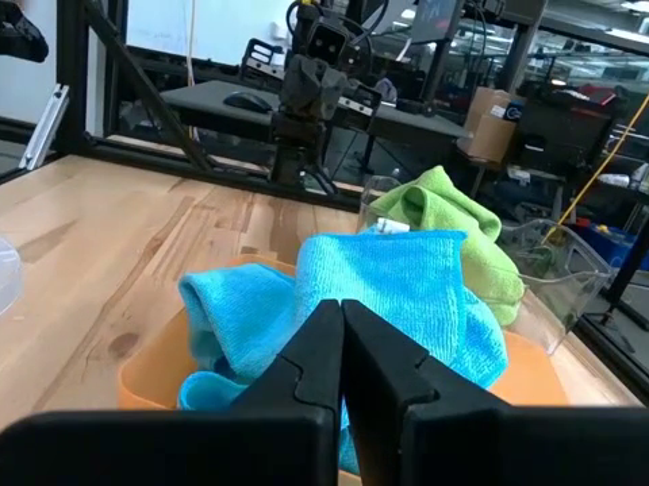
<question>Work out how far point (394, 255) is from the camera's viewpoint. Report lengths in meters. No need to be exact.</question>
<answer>Around 0.27 meters.</answer>
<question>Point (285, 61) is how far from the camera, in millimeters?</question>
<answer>Around 582 millimeters.</answer>
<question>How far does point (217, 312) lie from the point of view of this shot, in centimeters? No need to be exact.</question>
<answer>Around 26 centimeters.</answer>
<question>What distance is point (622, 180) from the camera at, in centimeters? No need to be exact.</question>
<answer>Around 275 centimeters.</answer>
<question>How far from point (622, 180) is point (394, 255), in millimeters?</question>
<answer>Around 3070 millimeters.</answer>
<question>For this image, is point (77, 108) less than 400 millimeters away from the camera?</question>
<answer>No.</answer>
